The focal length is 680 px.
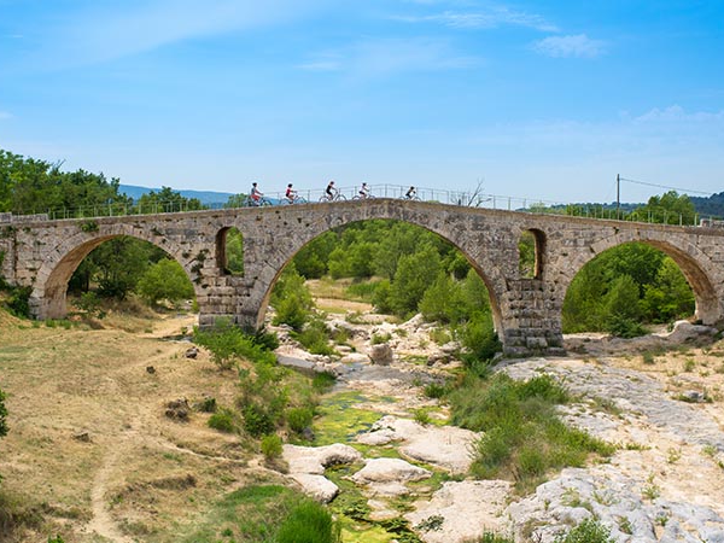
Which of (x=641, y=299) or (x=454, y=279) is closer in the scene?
(x=641, y=299)

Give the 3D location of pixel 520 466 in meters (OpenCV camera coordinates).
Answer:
(4.01, 4.92, 17.22)

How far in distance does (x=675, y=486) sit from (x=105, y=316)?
102 feet

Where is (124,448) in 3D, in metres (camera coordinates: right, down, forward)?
(-5.72, 4.27, 16.61)

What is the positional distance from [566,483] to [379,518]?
4.35 meters

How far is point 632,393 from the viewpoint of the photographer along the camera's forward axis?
23.9 metres

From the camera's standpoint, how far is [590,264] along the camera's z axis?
40.8m

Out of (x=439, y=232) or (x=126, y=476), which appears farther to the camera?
(x=439, y=232)

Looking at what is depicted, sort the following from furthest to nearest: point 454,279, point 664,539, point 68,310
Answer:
point 454,279 > point 68,310 > point 664,539

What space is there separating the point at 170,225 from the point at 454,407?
16114 mm

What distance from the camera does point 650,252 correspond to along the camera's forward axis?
142 ft

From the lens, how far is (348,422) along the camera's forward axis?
77.9ft

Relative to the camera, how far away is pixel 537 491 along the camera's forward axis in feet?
50.6

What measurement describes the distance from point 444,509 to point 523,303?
54.9ft

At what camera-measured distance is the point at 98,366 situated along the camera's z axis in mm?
23317

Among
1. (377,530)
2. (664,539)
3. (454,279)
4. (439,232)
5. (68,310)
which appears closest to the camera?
(664,539)

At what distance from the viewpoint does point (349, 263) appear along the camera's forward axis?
68.6 m

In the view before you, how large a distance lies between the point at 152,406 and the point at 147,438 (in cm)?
284

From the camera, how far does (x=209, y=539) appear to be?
13.4 meters

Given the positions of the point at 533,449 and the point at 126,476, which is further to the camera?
the point at 533,449

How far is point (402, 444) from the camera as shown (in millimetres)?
21264

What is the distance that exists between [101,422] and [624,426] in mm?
15063

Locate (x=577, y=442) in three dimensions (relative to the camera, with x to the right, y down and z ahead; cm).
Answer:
(589, 467, 1861)
